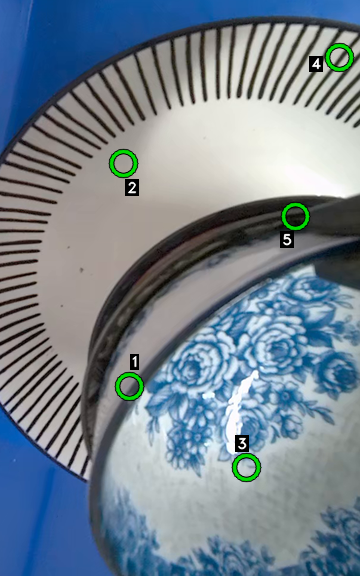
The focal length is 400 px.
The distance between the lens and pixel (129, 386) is 8.3 cm.
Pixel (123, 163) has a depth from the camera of 15.5 cm.
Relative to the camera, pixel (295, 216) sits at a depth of 10.5 cm.
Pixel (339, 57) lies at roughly 13.3 cm from the camera.
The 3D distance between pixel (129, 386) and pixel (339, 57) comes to 12.1 cm.
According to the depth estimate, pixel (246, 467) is 15.7 cm from the camera.
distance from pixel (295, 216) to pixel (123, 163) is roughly 7.6 cm
